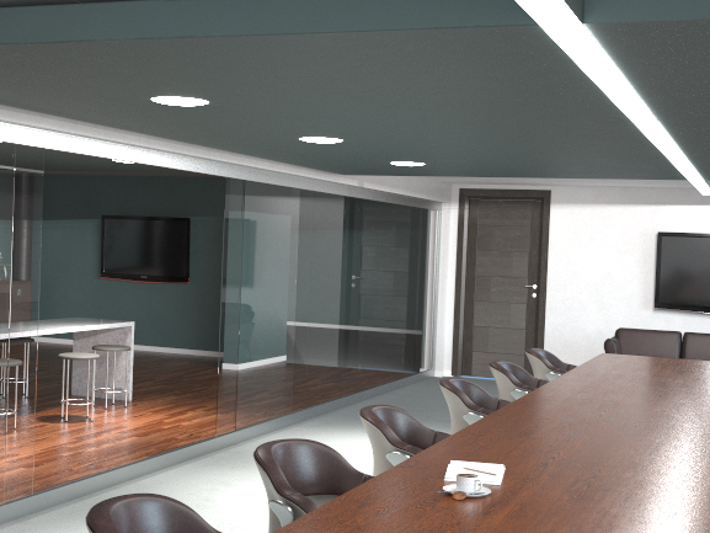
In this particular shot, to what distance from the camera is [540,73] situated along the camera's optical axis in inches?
142

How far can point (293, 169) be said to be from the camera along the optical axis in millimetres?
8282

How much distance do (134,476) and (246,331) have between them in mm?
1673

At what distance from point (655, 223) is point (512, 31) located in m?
9.16

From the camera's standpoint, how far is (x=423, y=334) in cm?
1198

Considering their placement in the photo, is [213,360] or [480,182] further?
[213,360]

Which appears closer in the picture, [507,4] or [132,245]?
[507,4]

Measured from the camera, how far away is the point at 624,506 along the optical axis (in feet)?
10.6

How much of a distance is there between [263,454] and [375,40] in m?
1.39

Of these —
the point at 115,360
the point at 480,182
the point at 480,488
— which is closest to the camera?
the point at 480,488

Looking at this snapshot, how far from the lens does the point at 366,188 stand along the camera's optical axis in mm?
10005

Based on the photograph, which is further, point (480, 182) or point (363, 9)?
point (480, 182)

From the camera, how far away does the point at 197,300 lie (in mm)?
13601

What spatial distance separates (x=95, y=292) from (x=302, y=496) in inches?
441

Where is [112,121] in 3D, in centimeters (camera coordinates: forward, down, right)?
(559, -75, -125)

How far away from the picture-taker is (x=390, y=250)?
10.8 meters

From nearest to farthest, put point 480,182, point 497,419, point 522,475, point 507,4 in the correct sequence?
point 507,4 → point 522,475 → point 497,419 → point 480,182

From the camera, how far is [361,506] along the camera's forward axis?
10.1 ft

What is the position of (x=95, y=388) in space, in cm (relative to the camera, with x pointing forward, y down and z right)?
(968, 109, -232)

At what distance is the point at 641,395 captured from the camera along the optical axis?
5.85 metres

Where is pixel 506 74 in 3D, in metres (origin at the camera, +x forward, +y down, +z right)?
(3.65, -0.64, 0.50)

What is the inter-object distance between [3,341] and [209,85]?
1955 millimetres

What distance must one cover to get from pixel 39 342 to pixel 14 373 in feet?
30.3
